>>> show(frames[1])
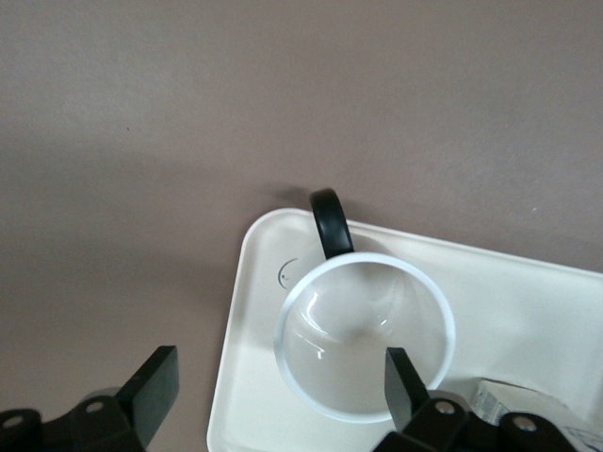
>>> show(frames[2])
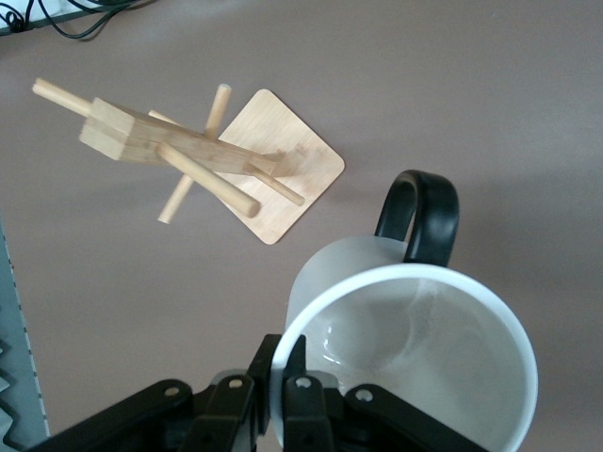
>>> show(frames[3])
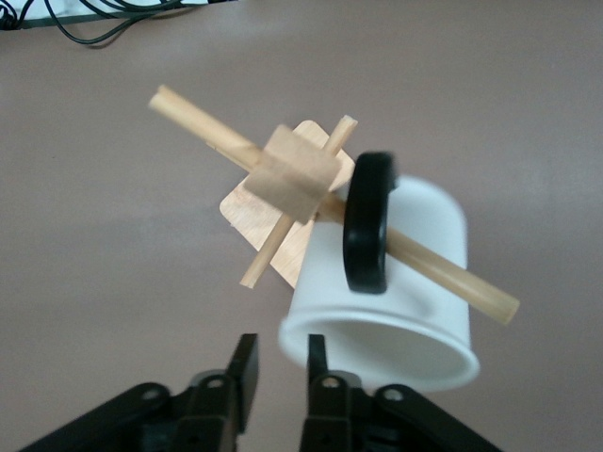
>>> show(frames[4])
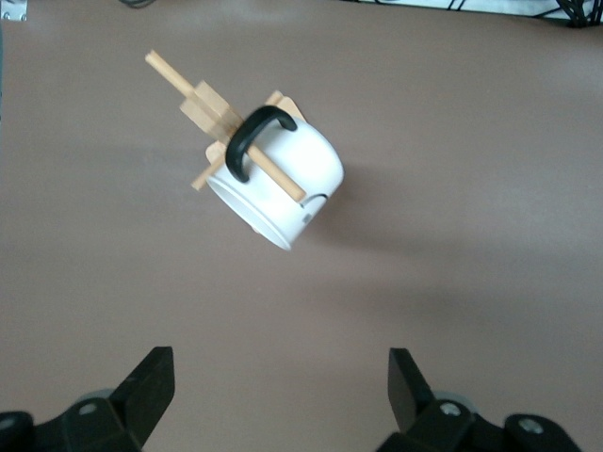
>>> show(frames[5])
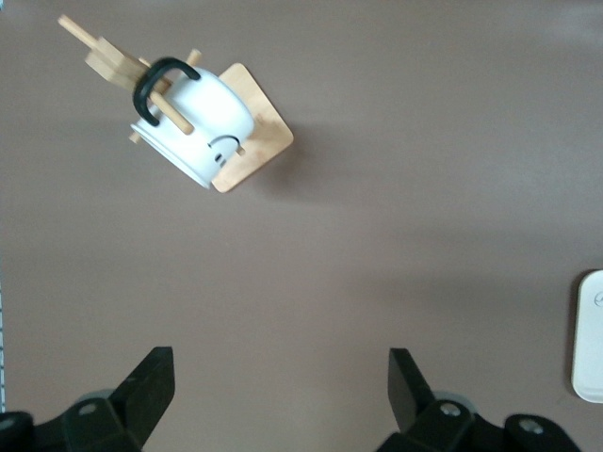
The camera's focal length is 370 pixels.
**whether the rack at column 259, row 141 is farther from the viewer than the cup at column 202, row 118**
yes

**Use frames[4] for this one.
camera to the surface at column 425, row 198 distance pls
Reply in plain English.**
It's 22.3in away.

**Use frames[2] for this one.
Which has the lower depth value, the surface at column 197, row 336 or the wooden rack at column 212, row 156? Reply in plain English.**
Should be the wooden rack at column 212, row 156.

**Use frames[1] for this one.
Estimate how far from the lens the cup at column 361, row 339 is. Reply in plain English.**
Roughly 11.0in.

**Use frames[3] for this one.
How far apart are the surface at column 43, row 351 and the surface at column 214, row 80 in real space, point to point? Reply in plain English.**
They're about 16.4in apart.

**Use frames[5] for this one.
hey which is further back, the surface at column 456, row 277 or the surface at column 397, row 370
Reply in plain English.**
The surface at column 456, row 277 is further away.

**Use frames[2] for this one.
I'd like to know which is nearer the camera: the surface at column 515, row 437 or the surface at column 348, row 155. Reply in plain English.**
The surface at column 515, row 437 is closer.

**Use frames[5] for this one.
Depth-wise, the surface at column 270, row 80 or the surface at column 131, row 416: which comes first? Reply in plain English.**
The surface at column 131, row 416 is closer.

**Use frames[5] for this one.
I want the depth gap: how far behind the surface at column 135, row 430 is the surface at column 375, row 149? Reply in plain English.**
Around 19.0in, I think.

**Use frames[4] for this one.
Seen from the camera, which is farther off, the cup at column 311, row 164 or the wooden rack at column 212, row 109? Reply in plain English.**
My answer is the cup.

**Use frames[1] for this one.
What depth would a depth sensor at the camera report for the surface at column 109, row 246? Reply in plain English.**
That's 10.7in.

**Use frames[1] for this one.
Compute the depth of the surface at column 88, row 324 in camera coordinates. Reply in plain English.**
About 11.0in.

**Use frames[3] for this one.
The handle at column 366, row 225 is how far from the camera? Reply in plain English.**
It's 5.2in away.

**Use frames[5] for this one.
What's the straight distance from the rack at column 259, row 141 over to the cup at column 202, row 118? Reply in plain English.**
Looks like 10.7in.

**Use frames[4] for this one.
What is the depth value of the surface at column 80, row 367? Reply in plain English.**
It's about 24.1in away.

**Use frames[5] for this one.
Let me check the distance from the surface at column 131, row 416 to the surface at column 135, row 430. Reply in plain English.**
About 0.3in.

